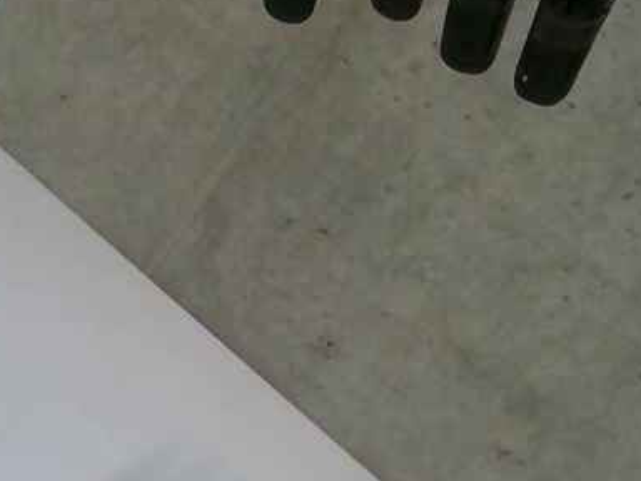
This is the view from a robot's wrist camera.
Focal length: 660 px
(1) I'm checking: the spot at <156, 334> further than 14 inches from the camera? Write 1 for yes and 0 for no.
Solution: 1
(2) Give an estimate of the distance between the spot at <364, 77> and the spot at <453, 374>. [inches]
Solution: 12.2
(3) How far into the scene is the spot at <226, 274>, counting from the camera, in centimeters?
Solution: 71.9
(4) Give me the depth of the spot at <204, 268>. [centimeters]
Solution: 72.5
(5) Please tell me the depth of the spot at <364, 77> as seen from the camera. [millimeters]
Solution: 670
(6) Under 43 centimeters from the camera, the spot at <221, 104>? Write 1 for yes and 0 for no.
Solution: 0
